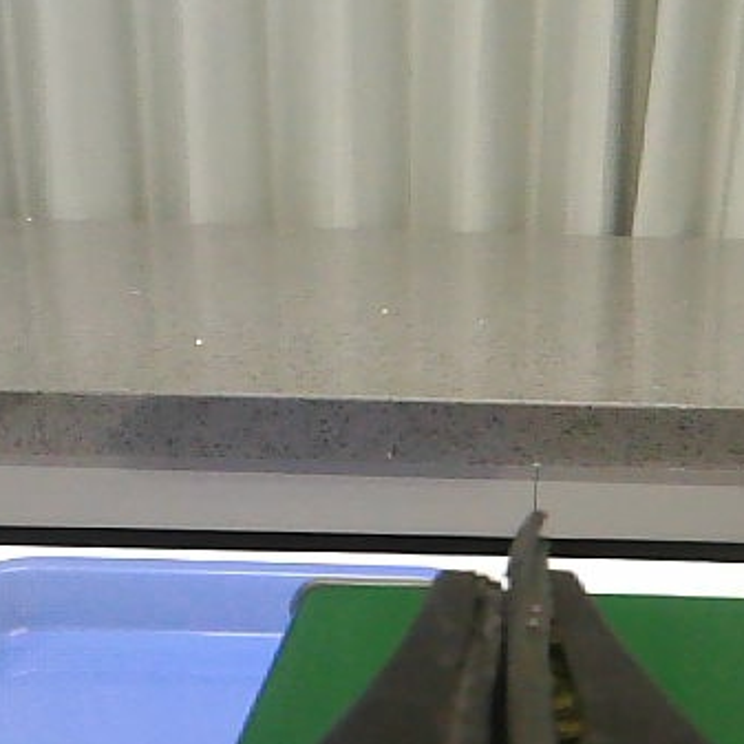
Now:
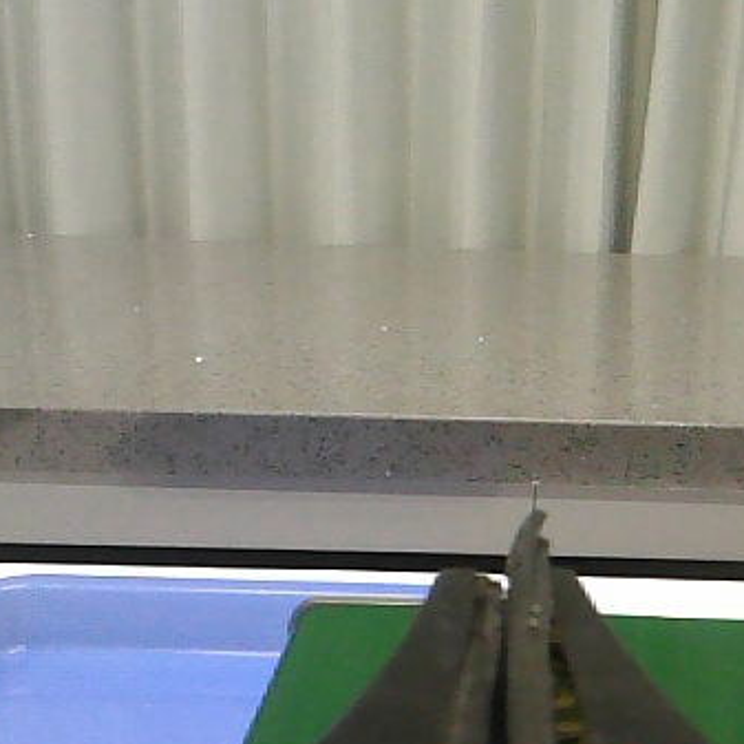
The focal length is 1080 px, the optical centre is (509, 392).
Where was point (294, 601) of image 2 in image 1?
[296, 583]
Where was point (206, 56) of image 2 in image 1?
[205, 39]
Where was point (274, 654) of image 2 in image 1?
[276, 636]
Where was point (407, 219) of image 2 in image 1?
[407, 203]
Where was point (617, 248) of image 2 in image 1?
[617, 231]
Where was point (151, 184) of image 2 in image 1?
[150, 168]
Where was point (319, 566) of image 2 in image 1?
[320, 549]
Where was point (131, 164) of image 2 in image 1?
[130, 148]
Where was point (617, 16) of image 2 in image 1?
out of view
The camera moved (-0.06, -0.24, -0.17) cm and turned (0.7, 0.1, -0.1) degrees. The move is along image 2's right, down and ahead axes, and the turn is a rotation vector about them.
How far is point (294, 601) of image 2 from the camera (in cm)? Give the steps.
Match in image 1: (296, 583)
Lens distortion: small
With the camera's turn undone = (296, 583) rotated by (-0.7, -0.1, 0.1) degrees = (293, 596)
Parallax in y = 596 - 601 = -5 px, too small to triangulate
Depth by eye ~ 54.0 cm
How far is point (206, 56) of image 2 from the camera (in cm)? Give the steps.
Match in image 1: (205, 39)
Lens distortion: small
With the camera's turn undone = (205, 39) rotated by (-0.7, -0.1, 0.1) degrees = (205, 53)
Parallax in y = 53 - 56 = -3 px, too small to triangulate
Depth by eye ~ 114.4 cm
